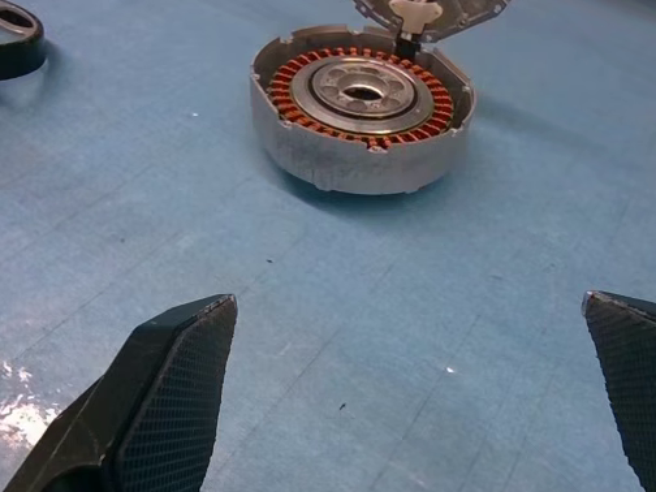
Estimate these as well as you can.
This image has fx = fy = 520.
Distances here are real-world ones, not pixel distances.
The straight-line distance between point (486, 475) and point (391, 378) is 46mm.
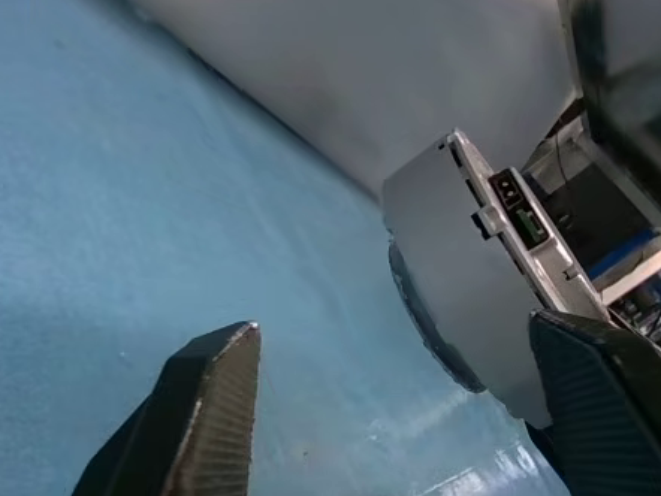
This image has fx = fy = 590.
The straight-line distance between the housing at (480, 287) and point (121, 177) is 213mm.
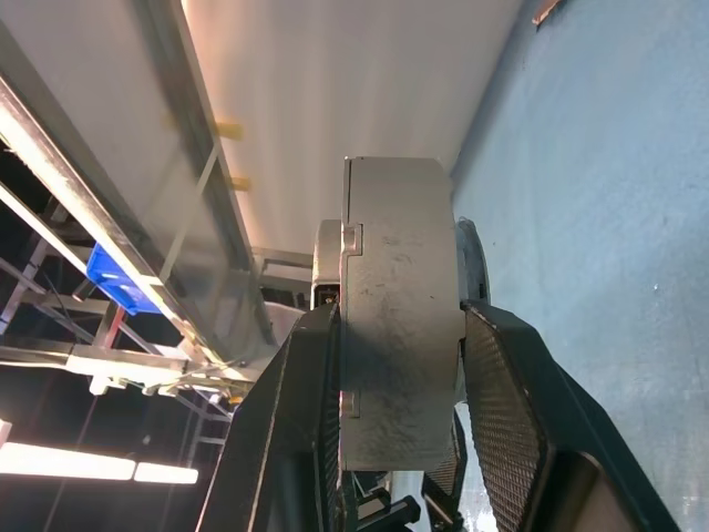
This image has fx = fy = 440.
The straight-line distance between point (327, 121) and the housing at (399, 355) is 765mm.
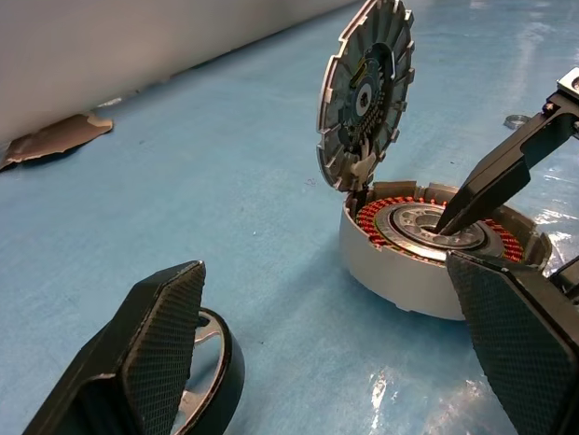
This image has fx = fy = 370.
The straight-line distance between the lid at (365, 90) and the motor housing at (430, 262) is 79mm.
